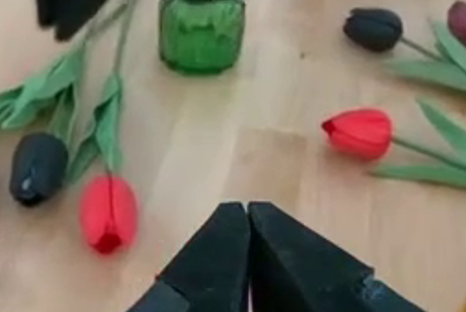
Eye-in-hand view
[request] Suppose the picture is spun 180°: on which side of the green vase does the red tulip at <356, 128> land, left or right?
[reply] left
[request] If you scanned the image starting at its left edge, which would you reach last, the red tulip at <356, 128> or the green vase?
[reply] the red tulip
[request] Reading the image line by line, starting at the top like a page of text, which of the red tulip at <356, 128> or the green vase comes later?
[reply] the red tulip
